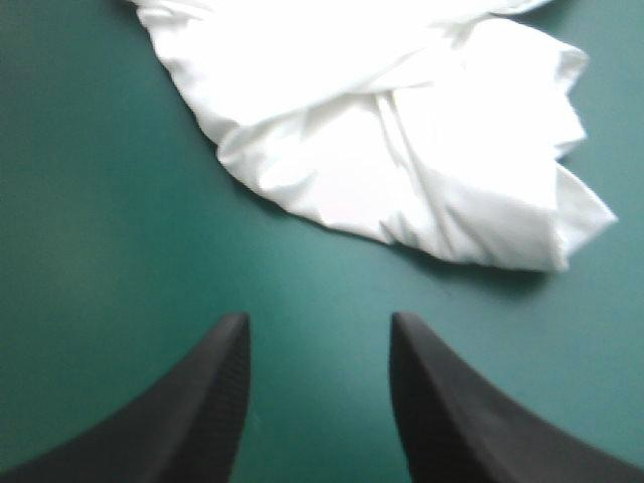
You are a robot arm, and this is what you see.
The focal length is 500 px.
The spot at (x=125, y=358) lies at roughly 291 mm from the camera.
Of the spot at (x=411, y=398) and the spot at (x=595, y=92), nearest the camera position is the spot at (x=411, y=398).
In camera coordinates, the spot at (x=510, y=34) has a depth of 318 mm.
The distance from the spot at (x=163, y=258) to the spot at (x=443, y=326) is 173 mm.
As for the spot at (x=198, y=351) and the spot at (x=443, y=326), the farther away is the spot at (x=443, y=326).
From the viewpoint of this photo, the spot at (x=163, y=258) is 313 mm away.
